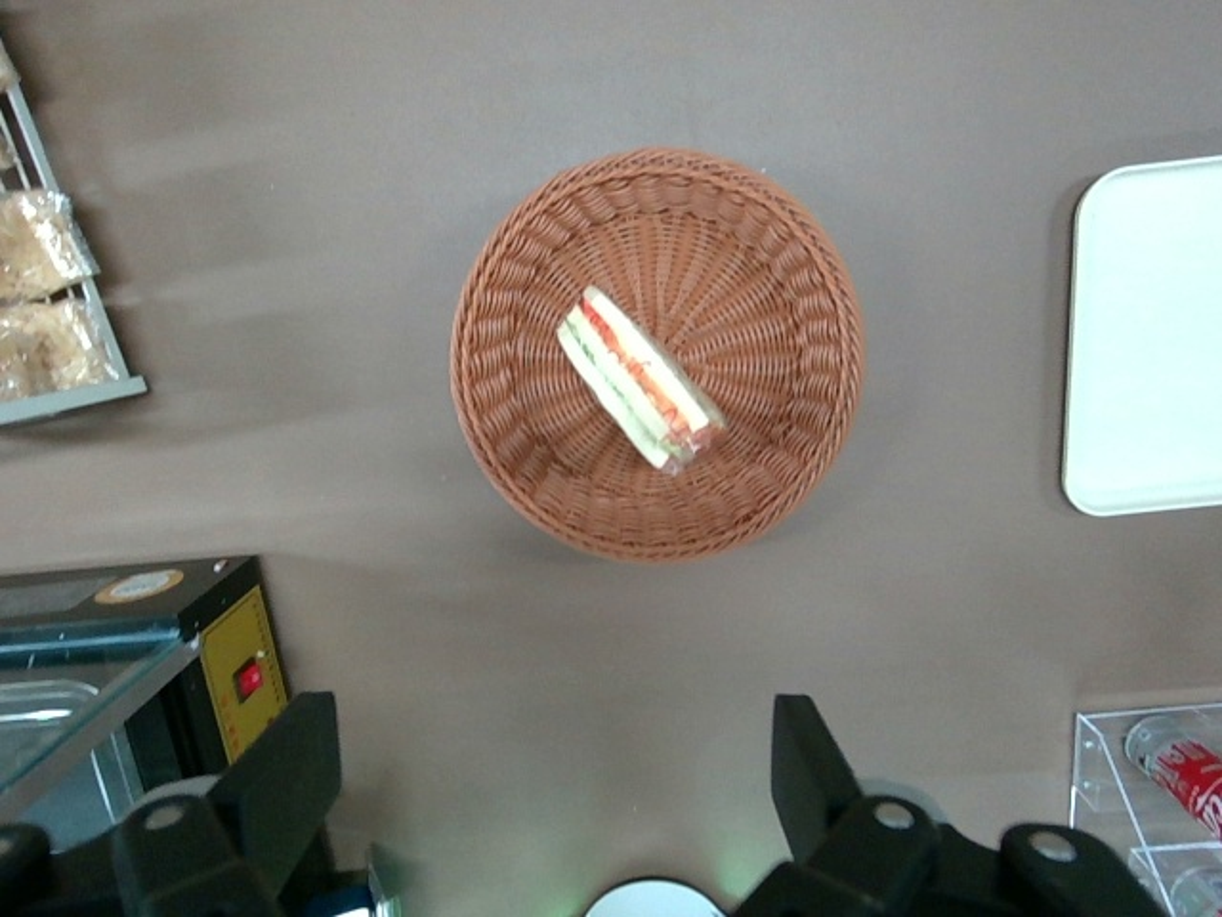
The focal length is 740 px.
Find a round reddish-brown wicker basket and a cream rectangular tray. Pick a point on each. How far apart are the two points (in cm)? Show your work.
Round reddish-brown wicker basket: pixel (505, 449), depth ≈ 56.0 cm
Cream rectangular tray: pixel (1148, 344), depth ≈ 56.9 cm
Offset across the image ≈ 50.2 cm
Depth offset = 56.9 − 56.0 = 0.9 cm
Total distance = √(offset across the image² + depth offset²) = √(50.2² + 0.9²) = 50.2 cm
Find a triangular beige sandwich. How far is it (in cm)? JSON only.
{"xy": [636, 377], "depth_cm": 48.7}
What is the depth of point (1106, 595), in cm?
62.6
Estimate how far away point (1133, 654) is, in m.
0.639
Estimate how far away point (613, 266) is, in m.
0.550
